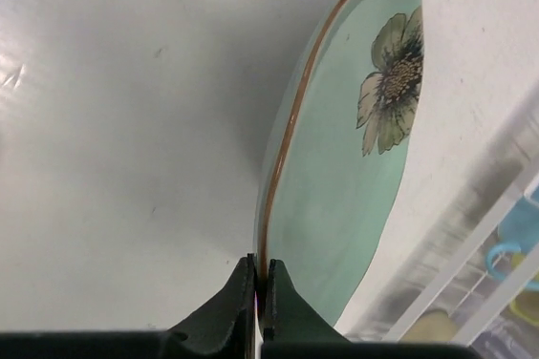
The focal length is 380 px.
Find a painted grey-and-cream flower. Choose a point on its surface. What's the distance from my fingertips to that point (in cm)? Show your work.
Where the fingertips would meet: at (265, 265), depth: about 14.9 cm
Painted grey-and-cream flower: at (389, 90), depth: about 22.2 cm
Ahead = object depth - fingertip depth = 22.2 - 14.9 = 7.3 cm
Right of the fingertips: about 7.1 cm
Down from the fingertips: about -9.6 cm
Total distance = sqrt(ahead^2 + right^2 + down^2) = sqrt(7.3^2 + 7.1^2 + (-9.6)^2) = 14.0 cm
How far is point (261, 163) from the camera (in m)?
0.27
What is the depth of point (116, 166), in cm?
22.6
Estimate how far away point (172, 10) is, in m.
0.19
